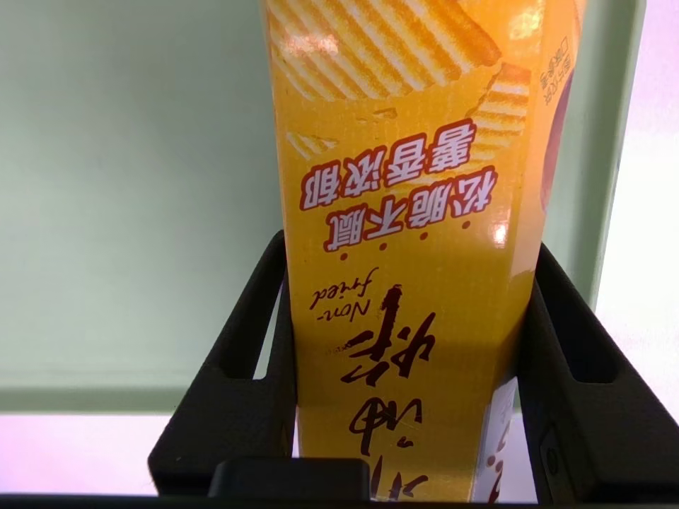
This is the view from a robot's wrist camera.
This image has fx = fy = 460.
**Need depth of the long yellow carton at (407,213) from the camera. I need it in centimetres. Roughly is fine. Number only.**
8

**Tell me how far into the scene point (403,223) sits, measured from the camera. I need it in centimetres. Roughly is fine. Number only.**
9

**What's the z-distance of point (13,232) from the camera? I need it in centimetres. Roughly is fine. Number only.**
21

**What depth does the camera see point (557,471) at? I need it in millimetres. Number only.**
78

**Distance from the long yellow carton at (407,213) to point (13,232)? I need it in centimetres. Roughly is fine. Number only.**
20

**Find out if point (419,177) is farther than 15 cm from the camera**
No.

